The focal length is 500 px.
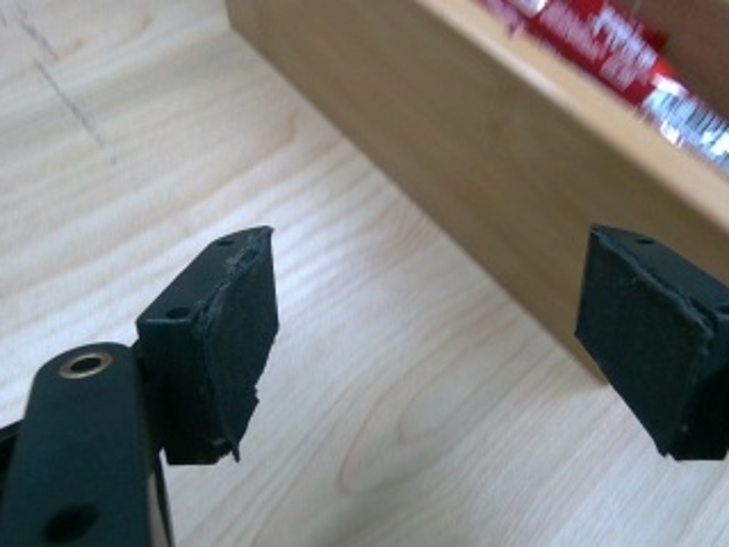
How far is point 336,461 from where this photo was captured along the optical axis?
140 millimetres

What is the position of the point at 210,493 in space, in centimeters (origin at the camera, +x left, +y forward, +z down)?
(4.1, 13.6, 5.9)

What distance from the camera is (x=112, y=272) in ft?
0.555

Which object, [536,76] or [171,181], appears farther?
[171,181]

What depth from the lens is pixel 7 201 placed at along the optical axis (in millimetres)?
183

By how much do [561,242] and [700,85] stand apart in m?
0.079

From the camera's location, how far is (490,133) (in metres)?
0.134

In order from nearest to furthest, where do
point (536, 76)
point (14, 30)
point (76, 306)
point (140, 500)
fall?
point (140, 500)
point (536, 76)
point (76, 306)
point (14, 30)

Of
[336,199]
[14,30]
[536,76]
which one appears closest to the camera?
[536,76]

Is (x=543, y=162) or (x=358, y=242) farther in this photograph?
(x=358, y=242)

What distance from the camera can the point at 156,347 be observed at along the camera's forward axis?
2.84 inches

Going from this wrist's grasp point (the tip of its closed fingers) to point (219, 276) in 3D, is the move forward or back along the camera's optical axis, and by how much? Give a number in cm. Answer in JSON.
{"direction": "back", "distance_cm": 2.4}

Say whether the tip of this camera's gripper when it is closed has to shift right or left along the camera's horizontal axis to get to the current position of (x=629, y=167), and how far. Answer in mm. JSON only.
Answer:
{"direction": "right", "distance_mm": 46}

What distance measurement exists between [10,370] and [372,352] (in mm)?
107

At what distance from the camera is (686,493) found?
138mm

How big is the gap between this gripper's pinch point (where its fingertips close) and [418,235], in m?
0.074

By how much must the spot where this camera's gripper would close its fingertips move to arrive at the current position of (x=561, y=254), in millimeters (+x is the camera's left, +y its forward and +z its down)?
(-44, 29, -1)

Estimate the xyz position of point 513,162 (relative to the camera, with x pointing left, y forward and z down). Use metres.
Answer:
(-0.041, 0.133, -0.030)

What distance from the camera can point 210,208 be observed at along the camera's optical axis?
184 mm

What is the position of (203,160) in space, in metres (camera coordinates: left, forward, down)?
(0.062, 0.196, -0.044)

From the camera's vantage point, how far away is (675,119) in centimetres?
14.0

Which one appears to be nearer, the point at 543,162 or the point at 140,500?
the point at 140,500

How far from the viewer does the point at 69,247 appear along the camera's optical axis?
17.4 centimetres

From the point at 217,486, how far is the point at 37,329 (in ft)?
0.250

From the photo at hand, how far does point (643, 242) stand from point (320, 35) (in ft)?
0.456

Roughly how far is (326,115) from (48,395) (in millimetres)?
167

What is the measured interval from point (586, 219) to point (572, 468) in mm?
74
